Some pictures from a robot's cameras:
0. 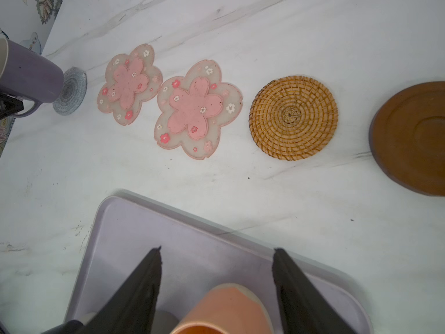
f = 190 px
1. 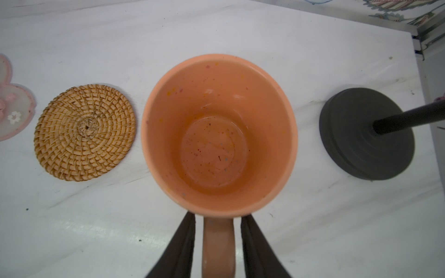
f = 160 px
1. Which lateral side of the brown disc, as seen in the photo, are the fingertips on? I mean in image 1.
Right.
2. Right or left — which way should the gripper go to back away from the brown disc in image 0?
Left.
